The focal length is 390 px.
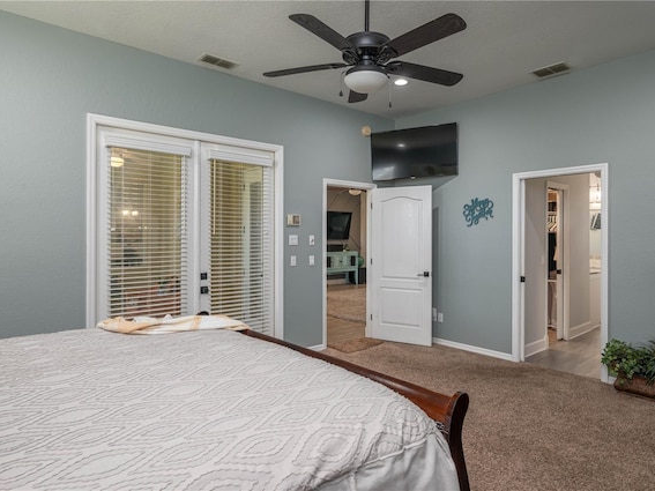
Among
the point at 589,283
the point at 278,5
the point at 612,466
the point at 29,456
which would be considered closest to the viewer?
the point at 29,456

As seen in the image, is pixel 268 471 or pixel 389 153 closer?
pixel 268 471

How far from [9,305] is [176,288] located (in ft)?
3.99

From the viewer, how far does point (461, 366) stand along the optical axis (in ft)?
13.6

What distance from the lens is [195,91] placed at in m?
3.78

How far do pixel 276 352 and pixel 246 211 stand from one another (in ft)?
8.70

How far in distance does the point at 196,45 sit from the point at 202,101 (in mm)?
552

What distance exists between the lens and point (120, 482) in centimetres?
82

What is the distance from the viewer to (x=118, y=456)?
0.90 metres

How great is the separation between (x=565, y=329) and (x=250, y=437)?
5.66 m

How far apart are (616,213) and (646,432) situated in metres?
1.91

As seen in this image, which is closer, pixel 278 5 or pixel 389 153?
pixel 278 5

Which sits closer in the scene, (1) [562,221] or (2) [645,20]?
(2) [645,20]

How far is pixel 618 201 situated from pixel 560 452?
2.42 metres

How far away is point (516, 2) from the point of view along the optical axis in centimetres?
273

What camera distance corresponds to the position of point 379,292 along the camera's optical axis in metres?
5.32

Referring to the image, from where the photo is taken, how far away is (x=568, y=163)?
13.0 ft

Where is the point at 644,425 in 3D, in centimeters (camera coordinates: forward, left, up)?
(279, -226, -129)

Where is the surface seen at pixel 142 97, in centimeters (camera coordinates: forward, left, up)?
(347, 163, 130)

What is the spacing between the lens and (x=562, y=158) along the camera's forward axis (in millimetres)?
4030

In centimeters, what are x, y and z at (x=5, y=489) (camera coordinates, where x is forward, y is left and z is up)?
(79, 64, -49)

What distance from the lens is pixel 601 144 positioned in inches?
148

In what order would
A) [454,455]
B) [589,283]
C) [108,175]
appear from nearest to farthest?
[454,455], [108,175], [589,283]
